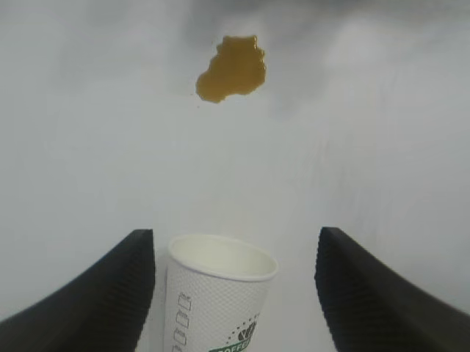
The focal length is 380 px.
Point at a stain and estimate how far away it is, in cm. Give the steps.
Pixel: (236, 71)
Edge pixels: (208, 69), (265, 69)
Span in the image = 265 - 208 = 57 px
True span ≈ 5.2 cm
Depth = focal length * true span / span in the image = 380 * 5.2 / 57 = 34.7 cm
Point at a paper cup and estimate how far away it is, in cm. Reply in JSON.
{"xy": [219, 275], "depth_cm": 25.9}
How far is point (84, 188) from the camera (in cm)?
35.5
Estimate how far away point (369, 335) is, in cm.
8.2
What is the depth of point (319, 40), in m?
0.34
